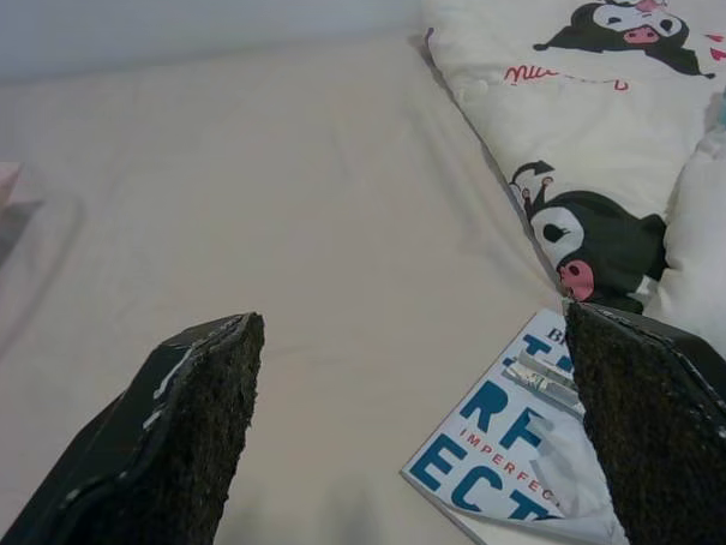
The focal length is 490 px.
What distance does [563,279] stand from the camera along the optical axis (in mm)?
451

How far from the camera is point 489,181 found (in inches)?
22.14

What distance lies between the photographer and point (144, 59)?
83.3 centimetres

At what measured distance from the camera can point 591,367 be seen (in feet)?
0.308

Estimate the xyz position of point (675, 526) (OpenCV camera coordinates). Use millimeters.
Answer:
(43, 35, 66)

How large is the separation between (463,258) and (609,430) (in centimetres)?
41.2

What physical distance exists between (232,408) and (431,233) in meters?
0.445

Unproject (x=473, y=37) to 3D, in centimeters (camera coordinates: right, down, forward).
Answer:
(15.7, -33.2, 68.7)

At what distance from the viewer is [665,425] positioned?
6.9 cm

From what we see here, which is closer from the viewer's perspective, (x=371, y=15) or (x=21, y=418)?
(x=21, y=418)

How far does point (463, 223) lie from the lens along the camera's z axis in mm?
523

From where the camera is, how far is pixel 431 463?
35.5cm

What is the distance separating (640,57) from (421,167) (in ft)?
1.063

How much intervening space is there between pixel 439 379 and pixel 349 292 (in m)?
0.124

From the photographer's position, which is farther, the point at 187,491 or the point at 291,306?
the point at 291,306

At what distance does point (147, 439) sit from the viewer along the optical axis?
0.061m

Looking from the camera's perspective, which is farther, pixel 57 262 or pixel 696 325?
pixel 57 262
